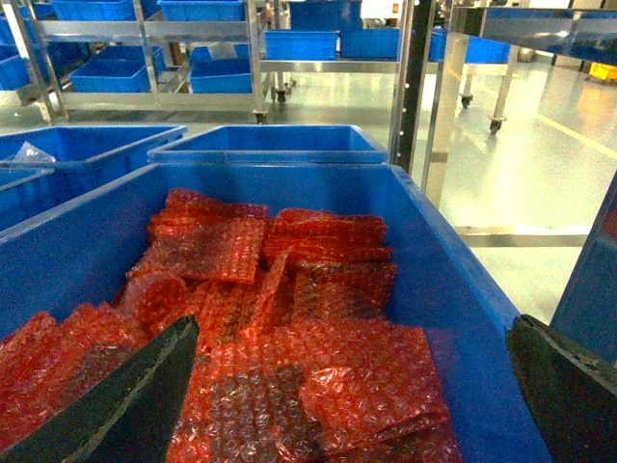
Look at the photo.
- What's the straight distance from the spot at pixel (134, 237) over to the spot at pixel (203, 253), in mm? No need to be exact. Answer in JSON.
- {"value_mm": 99}
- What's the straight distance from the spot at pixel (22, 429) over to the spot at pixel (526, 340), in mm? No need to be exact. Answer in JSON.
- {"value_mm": 245}
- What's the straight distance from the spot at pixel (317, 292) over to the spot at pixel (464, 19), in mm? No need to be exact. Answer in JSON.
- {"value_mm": 553}
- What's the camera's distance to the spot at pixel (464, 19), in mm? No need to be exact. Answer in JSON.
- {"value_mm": 653}
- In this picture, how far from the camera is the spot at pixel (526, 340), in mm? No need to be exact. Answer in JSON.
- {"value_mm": 93}
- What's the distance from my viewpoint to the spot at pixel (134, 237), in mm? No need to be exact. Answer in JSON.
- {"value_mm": 461}
